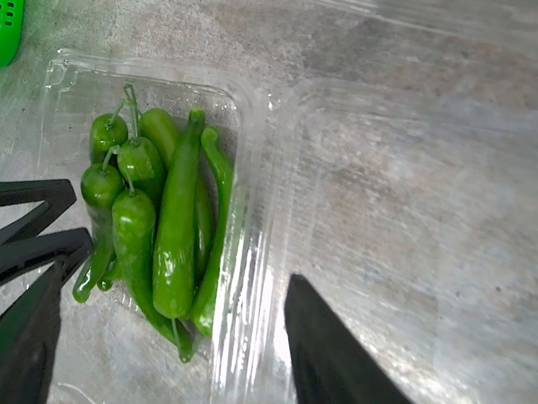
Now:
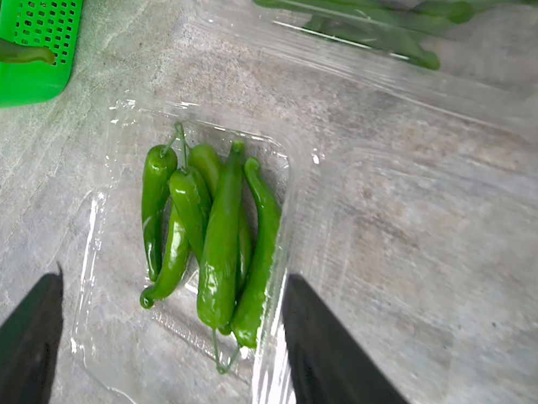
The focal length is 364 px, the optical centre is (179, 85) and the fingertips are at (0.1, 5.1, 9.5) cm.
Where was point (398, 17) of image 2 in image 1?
out of view
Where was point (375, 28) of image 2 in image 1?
out of view
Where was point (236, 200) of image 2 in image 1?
[193, 173]
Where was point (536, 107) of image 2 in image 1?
out of view
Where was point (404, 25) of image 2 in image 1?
out of view
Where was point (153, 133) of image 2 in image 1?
[111, 98]
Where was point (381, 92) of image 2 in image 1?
[363, 26]
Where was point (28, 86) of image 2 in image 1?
out of view
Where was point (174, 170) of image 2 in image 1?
[123, 142]
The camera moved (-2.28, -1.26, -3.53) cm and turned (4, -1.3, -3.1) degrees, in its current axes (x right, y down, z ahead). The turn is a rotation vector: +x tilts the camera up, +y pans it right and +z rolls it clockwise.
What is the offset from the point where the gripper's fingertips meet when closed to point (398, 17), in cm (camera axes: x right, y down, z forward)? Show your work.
In image 1: out of view, so can't triangulate
Depth ≈ 18.1 cm
Right of the camera ≈ 11.0 cm
Down from the camera ≈ -3.2 cm
Offset = (right, down, depth) - fingertips = (11.0, -3.2, 18.1) - (0.1, 5.1, 9.5) = (10.9, -8.3, 8.6) cm
Between the fingers? no
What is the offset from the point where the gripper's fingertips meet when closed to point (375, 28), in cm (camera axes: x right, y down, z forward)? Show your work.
In image 1: out of view, so can't triangulate
Depth ≈ 18.4 cm
Right of the camera ≈ 10.0 cm
Down from the camera ≈ -2.7 cm
Offset = (right, down, depth) - fingertips = (10.0, -2.7, 18.4) - (0.1, 5.1, 9.5) = (9.9, -7.8, 8.9) cm
Between the fingers? no
